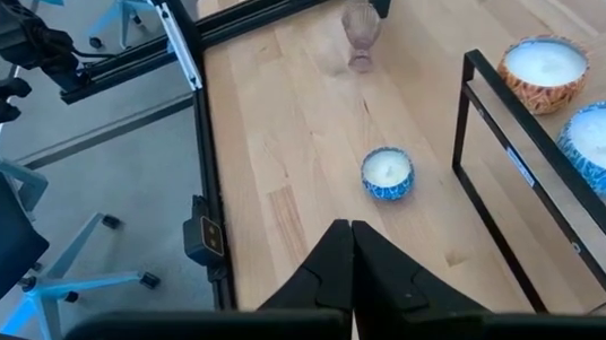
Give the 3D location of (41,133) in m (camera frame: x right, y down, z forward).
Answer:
(-1.526, -0.210, 2.197)

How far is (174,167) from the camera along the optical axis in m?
1.739

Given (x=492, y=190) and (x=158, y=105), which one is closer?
(x=492, y=190)

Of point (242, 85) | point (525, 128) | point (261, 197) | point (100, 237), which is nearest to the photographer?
point (525, 128)

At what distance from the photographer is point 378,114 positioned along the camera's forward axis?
0.518 meters

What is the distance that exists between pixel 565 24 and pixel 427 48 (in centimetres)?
19.3

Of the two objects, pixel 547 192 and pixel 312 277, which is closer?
pixel 312 277

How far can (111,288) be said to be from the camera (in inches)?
58.00

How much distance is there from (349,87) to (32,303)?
4.715ft

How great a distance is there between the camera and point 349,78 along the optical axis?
0.571 m

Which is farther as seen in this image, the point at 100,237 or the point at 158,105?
the point at 158,105

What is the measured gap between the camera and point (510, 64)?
282 mm

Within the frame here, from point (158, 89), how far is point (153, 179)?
632 mm

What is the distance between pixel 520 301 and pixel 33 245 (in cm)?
118.9

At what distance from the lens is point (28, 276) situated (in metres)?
1.383

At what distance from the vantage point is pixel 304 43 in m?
0.647

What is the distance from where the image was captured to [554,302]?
13.34 inches

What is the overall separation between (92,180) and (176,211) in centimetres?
58.4

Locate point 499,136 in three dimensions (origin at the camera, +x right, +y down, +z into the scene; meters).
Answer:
(0.160, -0.028, 0.293)

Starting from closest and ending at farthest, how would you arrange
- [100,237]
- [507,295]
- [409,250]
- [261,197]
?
[507,295]
[409,250]
[261,197]
[100,237]

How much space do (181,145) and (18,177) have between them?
0.709 m

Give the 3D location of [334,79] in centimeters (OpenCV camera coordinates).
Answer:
(4.9, -14.2, 57.9)

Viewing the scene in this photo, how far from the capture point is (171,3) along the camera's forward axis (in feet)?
2.090
